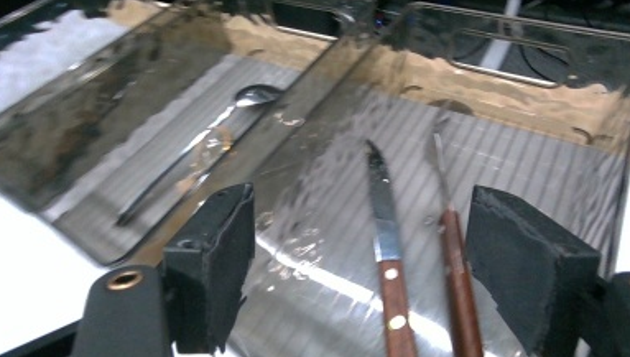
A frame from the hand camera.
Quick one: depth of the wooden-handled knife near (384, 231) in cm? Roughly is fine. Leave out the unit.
23
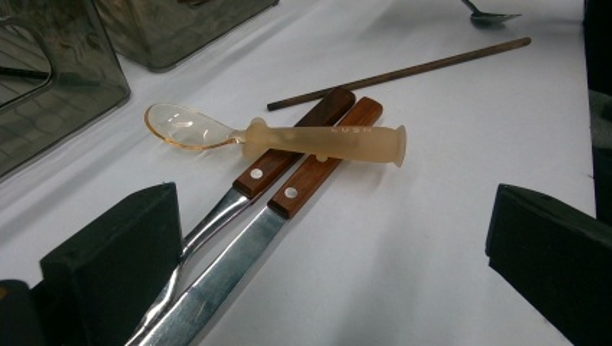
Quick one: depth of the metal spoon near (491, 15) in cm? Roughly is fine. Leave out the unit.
29
